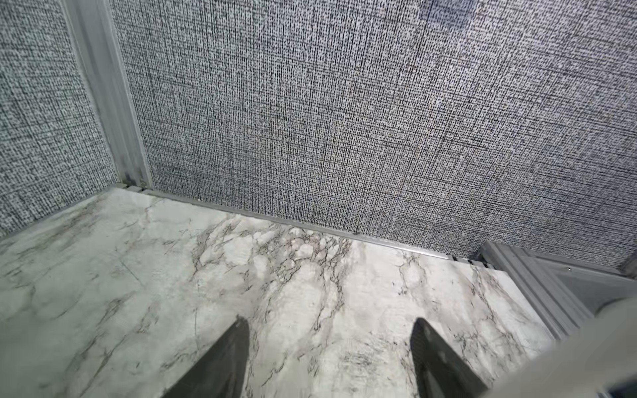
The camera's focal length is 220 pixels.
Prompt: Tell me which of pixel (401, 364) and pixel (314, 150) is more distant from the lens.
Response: Pixel (314, 150).

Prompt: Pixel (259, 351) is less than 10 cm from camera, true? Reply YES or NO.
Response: NO.

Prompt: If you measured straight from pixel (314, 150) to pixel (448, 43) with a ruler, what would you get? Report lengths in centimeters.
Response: 24.0 cm.

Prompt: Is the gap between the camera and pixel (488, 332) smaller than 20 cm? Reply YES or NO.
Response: NO.

